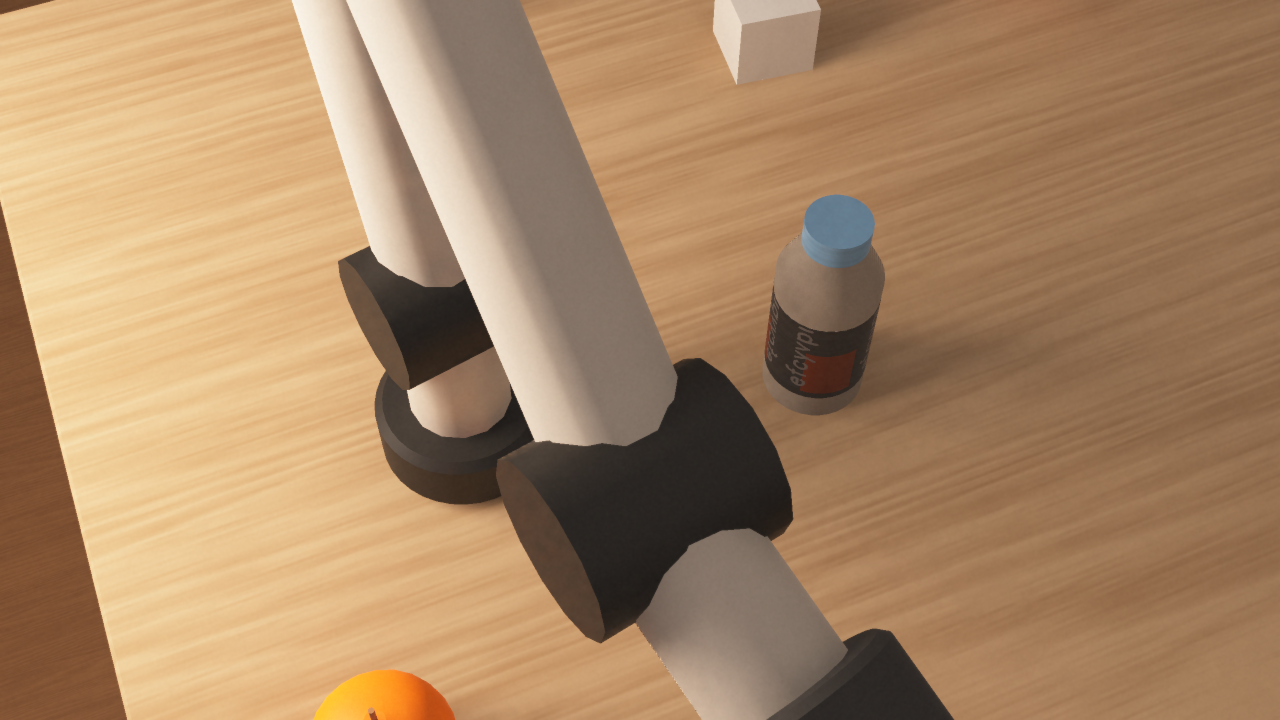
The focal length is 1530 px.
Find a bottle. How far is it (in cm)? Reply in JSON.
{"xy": [824, 308], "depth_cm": 66.4}
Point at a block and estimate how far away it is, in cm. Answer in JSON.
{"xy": [766, 36], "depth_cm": 83.1}
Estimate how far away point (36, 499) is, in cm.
156.0
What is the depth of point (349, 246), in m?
0.788
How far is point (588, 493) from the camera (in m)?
0.417
